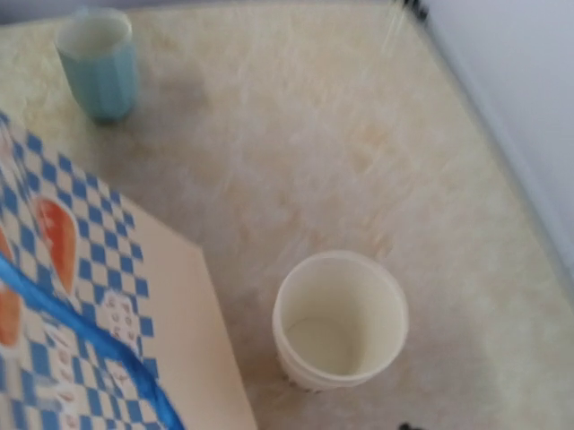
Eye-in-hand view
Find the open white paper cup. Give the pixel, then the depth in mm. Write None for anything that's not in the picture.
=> column 339, row 320, 393 mm
